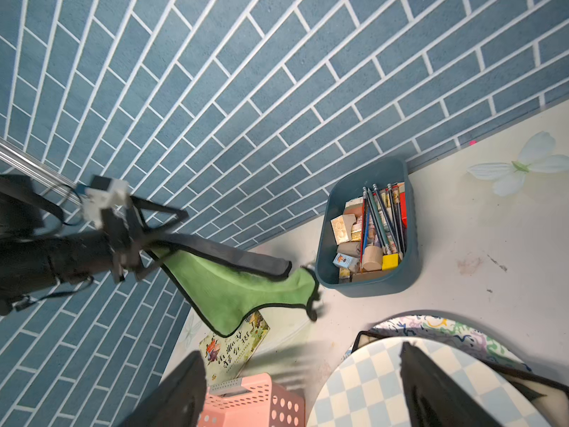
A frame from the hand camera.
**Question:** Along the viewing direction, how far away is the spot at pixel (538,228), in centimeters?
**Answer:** 28.0

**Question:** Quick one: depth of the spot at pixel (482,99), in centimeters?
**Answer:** 38.6

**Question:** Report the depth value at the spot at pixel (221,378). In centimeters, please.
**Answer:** 51.4

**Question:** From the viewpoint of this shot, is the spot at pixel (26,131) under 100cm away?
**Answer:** yes

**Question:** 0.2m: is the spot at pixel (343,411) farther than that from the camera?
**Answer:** yes

